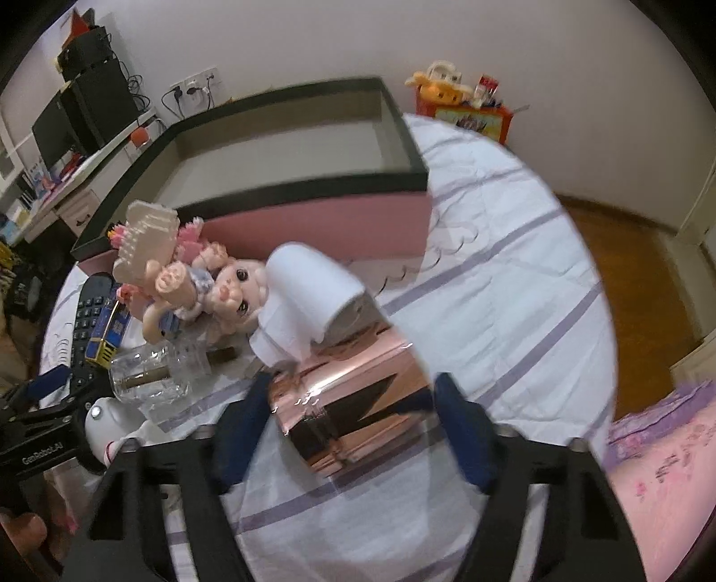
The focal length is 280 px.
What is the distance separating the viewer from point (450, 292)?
149mm

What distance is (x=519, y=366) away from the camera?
0.122 m

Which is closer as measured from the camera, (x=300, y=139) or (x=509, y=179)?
(x=509, y=179)

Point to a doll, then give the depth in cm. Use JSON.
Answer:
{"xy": [224, 286], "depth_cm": 11.2}

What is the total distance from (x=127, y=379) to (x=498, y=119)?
1.100m

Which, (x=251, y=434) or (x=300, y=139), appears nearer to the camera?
(x=251, y=434)

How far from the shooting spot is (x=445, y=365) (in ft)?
0.420

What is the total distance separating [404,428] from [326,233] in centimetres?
10.9

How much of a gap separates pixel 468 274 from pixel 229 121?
1.092ft

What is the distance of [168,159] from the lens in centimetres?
25.9

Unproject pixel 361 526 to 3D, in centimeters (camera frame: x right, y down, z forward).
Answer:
(0.4, 9.5, 9.2)

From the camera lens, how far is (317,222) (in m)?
0.144

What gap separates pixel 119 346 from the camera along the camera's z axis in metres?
0.130

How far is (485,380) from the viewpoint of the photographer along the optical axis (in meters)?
0.121

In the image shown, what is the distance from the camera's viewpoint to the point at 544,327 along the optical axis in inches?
5.15

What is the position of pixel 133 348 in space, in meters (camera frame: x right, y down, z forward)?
(-0.133, 0.025, 0.127)

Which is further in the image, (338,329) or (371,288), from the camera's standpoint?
(371,288)

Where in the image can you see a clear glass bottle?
[152,376]

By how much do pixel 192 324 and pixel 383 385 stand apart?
0.106 metres

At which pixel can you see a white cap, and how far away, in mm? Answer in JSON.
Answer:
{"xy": [316, 291], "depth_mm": 101}
